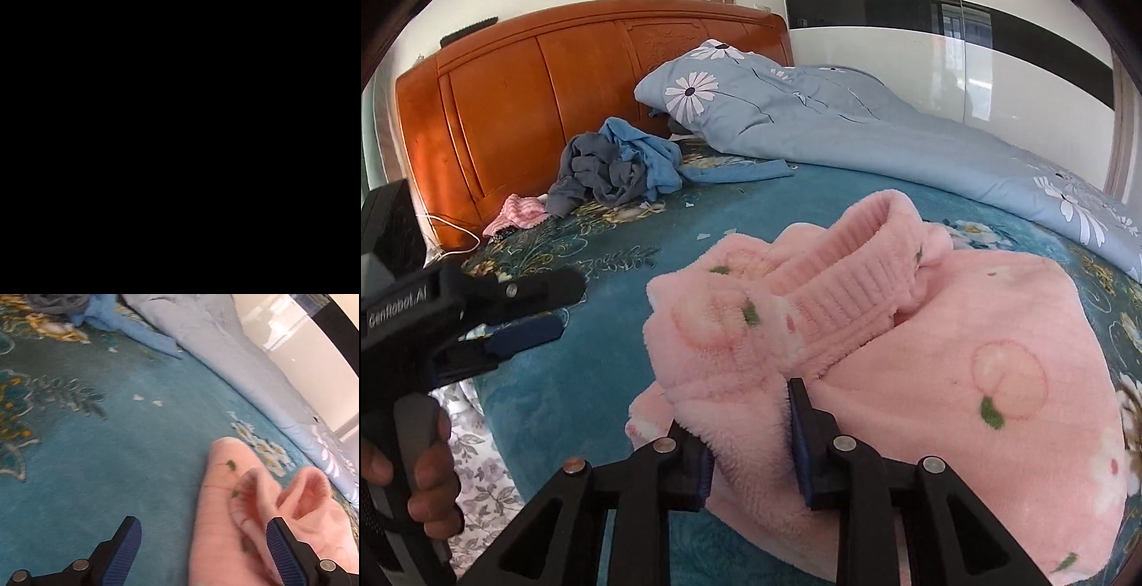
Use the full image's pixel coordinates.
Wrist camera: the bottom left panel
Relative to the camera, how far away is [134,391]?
32.6 cm

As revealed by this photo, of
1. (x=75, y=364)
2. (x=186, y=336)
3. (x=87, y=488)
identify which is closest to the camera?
(x=87, y=488)

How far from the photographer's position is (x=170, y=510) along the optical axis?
0.222 m

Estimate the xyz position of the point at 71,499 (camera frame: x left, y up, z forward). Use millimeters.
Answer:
(90, -46, 166)

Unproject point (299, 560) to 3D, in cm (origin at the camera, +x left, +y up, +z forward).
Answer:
(-4.6, -4.6, 6.9)

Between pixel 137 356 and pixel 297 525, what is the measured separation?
15.02 inches

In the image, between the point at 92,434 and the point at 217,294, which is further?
the point at 217,294

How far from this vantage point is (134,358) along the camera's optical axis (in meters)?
0.397

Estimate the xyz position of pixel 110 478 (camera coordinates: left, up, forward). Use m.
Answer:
(0.066, -0.035, 0.205)

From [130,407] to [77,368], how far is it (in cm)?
9.8

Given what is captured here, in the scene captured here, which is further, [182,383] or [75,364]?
[182,383]

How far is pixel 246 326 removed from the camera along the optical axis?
1641mm

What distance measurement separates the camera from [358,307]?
1.219 metres

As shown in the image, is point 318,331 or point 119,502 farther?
point 318,331

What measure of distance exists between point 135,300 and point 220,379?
33.9cm

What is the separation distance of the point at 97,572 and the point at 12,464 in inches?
5.41

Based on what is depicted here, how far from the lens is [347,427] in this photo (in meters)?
3.122

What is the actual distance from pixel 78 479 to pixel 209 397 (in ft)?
1.189

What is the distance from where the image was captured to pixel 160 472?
25.0 cm

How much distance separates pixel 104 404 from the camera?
0.878 feet

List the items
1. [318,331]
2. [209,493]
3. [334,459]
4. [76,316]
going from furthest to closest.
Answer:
1. [318,331]
2. [334,459]
3. [76,316]
4. [209,493]

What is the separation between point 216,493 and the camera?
0.233 m

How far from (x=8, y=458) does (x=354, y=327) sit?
223.9cm
